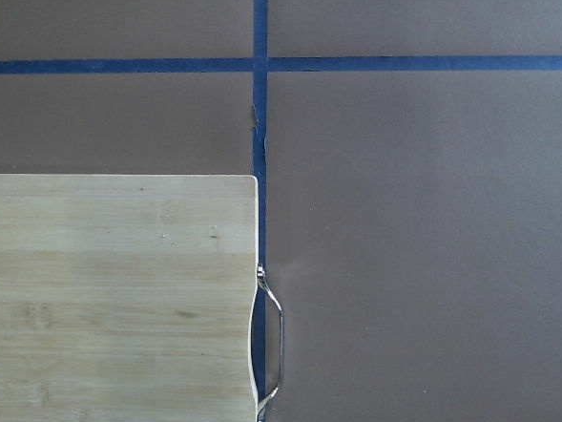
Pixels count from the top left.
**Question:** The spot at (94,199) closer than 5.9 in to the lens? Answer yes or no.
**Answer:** No.

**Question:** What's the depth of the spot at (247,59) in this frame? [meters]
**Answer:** Approximately 0.322 m.

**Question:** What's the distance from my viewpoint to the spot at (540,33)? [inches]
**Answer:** Approximately 12.4 in.

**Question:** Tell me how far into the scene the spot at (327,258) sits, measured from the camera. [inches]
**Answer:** Approximately 12.8 in.

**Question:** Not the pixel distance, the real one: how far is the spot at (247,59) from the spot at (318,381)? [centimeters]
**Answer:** Approximately 24.3 cm.

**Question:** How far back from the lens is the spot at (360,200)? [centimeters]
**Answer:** Approximately 32.3 cm.

